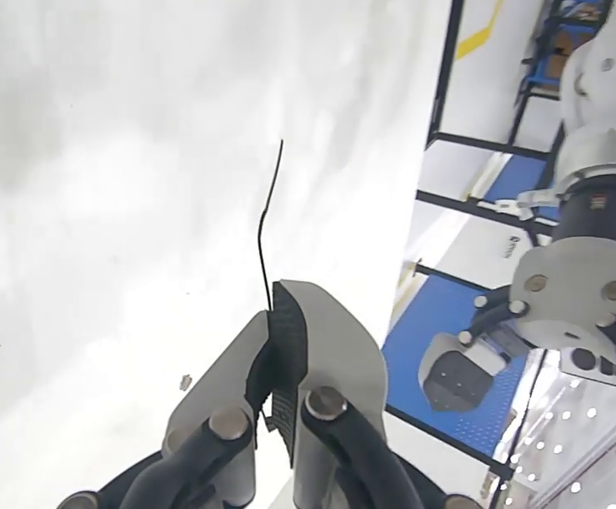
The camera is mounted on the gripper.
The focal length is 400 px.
the spot at pixel <124, 199> depth (from camera) ... 6.9 in.
the spot at pixel <351, 126> depth (from camera) ... 13.1 in.
the spot at pixel <336, 205> depth (from camera) ... 14.3 in.
the spot at pixel <569, 249> depth (from camera) ... 8.8 in.
the spot at pixel <58, 73> depth (from camera) ... 5.4 in.
the spot at pixel <282, 348> depth (from camera) ... 4.2 in.
